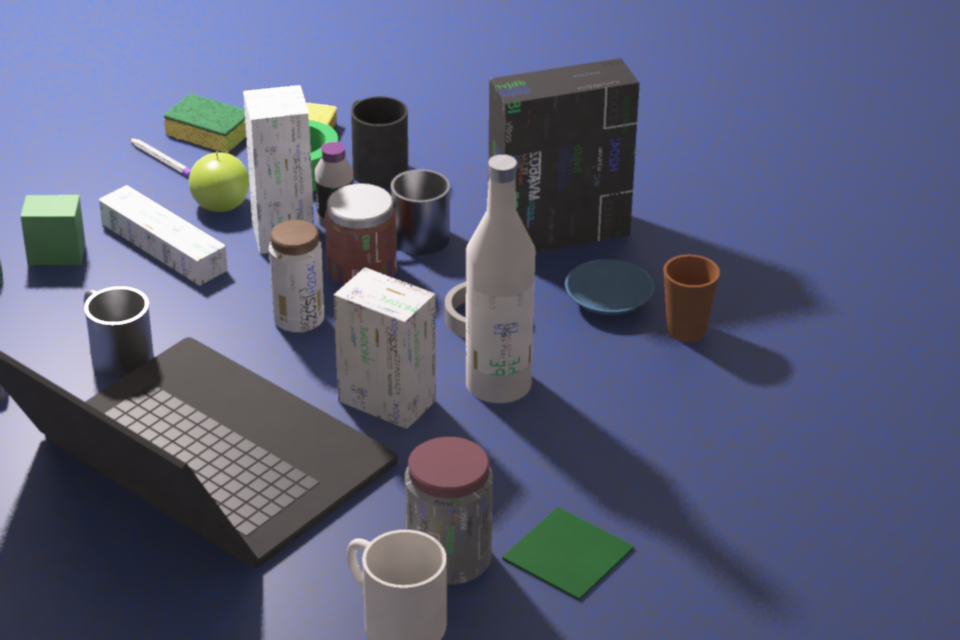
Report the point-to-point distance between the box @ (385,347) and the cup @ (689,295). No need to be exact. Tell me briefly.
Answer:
approx 38 centimetres
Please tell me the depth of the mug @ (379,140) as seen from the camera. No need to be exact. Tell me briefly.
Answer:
About 274 centimetres.
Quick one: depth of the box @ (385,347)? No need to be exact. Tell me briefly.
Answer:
Roughly 234 centimetres from the viewpoint.
